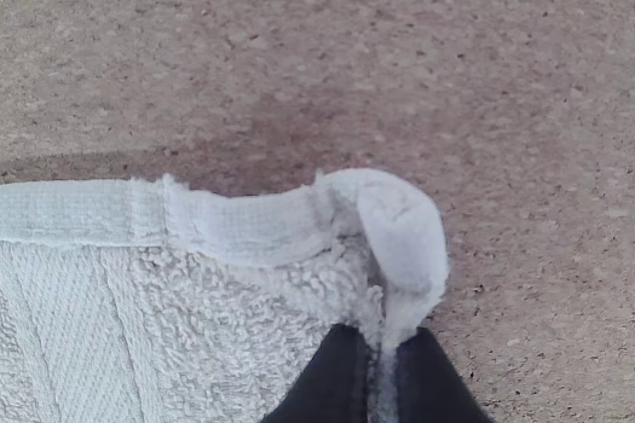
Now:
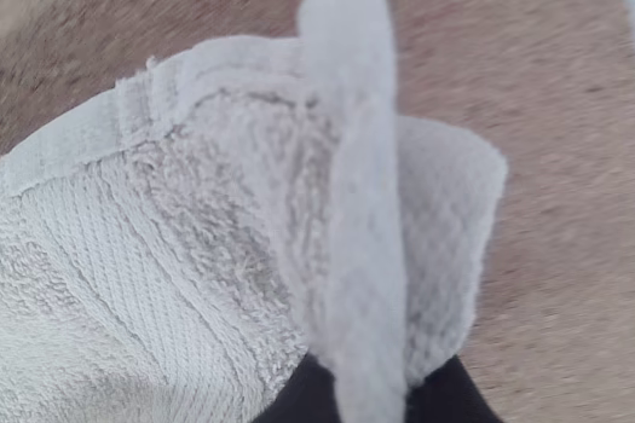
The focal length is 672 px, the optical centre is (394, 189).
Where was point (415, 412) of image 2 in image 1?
on the gripper
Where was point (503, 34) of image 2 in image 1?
out of view
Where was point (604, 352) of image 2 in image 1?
out of view
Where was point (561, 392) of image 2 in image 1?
out of view
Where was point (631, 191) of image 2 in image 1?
out of view
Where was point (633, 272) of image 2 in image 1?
out of view
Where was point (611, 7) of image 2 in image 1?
out of view
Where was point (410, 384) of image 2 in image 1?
on the gripper
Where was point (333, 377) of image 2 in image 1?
on the gripper
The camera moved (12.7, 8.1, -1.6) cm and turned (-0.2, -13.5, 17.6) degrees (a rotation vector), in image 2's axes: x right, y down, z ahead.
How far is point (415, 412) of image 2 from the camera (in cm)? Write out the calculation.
Same point in image 1: it moves with the camera, so can't triangulate
Estimated depth ~ 6.5 cm
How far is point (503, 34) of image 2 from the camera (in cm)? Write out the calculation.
Same point in image 1: out of view, so can't triangulate
Estimated depth ~ 11.4 cm
